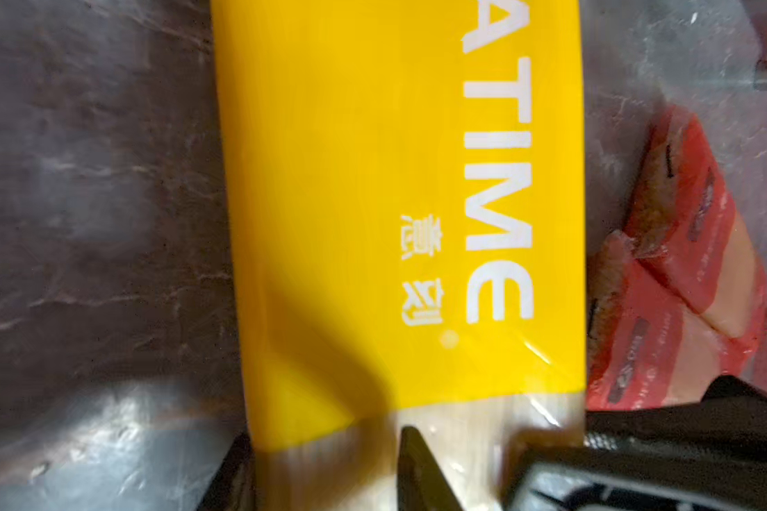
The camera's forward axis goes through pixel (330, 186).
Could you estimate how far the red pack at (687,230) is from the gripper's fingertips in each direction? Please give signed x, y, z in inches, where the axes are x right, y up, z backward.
[7.7, 1.2, -6.3]

